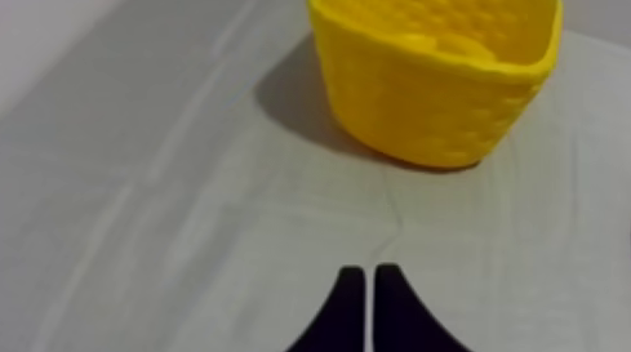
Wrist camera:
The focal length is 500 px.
[INFO] estimated depth of point (582, 286): 316 millimetres.
[INFO] the yellow basket at (426, 102) ↔ point (359, 92) distance: 51 millimetres.
[INFO] closer one (point (20, 137), the yellow basket at (426, 102)): The yellow basket at (426, 102).
[INFO] point (449, 106) camera distance: 330 millimetres.
[INFO] point (555, 132) distance from lens: 445 millimetres.
[INFO] Distance (point (555, 132), point (20, 137)): 514 millimetres.
